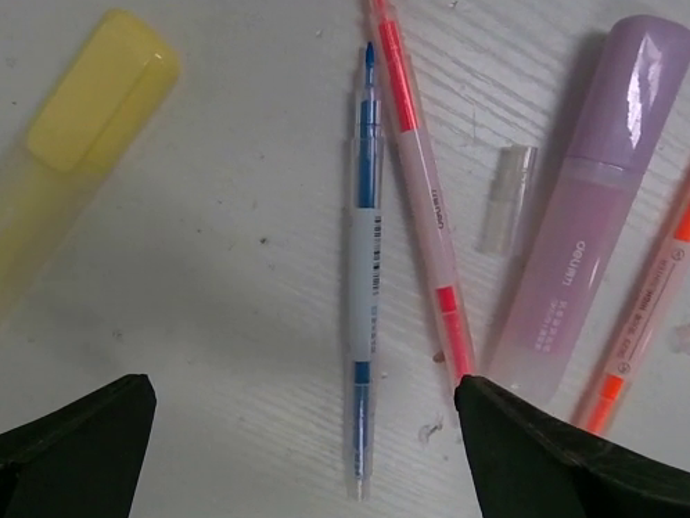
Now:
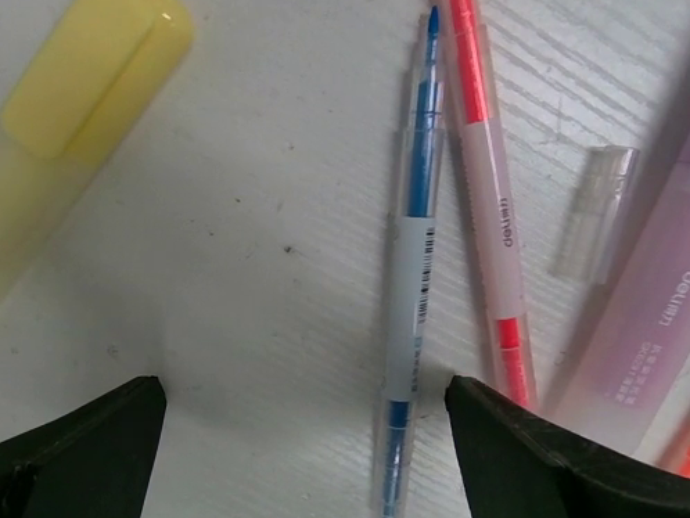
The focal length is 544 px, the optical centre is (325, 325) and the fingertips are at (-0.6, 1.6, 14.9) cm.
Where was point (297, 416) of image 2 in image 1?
[276, 380]
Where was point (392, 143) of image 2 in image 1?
[343, 150]
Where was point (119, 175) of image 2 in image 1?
[120, 184]
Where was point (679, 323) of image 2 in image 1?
[578, 283]
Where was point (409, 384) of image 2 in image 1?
[369, 347]
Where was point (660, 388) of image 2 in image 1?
[569, 337]
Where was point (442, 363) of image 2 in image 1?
[395, 329]
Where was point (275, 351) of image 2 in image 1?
[255, 326]
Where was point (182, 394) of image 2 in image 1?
[177, 369]
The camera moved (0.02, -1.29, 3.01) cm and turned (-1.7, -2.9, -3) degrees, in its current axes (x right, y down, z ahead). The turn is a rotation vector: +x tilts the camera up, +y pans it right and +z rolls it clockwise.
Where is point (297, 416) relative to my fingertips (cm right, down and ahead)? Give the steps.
Match in image 1: (276, 380)
Lens distortion: small
Without the rotation = (276, 380) rotated by (1.7, 2.9, 3) degrees = (301, 362)
Parallax in y = 362 - 416 = -54 px
Pixels from centre = 362 - 325 = 37 px
Depth = (focal length * move down - pixels from centre * move ahead) / parallax = (544 * (-1.29) - 37 * 3.01) / (-54) = (-701.76 - 111.37) / (-54) = -813.13 / (-54) = 15.1 cm
Right of the camera = (x - centre x) * depth / focal length = (297 - 325) * 15.1 / 544 = -0.8 cm
Down from the camera = (y - centre y) * depth / focal length = (416 - 325) * 15.1 / 544 = 2.5 cm
From the fingertips = (right, down, depth) - fingertips = (-0.8, 2.5, 15.1) - (-0.6, 1.6, 14.9) = (-0.2, 0.9, 0.2) cm
Would closing now pinch that exact spot? yes
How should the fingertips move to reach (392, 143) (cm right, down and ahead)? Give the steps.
Match in image 1: (343, 150)
Lens distortion: small, but the shift is too small to rely on once the turn is undone
Depth by eye ~ 13.3 cm
Right of the camera = (x - centre x) * depth / focal length = (392 - 325) * 13.3 / 544 = 1.6 cm
Down from the camera = (y - centre y) * depth / focal length = (143 - 325) * 13.3 / 544 = -4.4 cm
From the fingertips = (right, down, depth) - fingertips = (1.6, -4.4, 13.3) - (-0.6, 1.6, 14.9) = (2.2, -6.0, -1.6) cm
Would closing now pinch that exact spot? no
